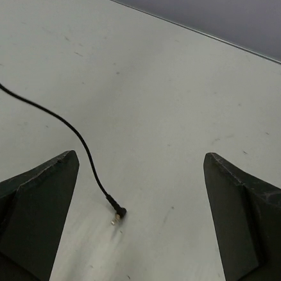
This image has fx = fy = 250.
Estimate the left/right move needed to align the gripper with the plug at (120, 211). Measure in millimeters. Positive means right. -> -20
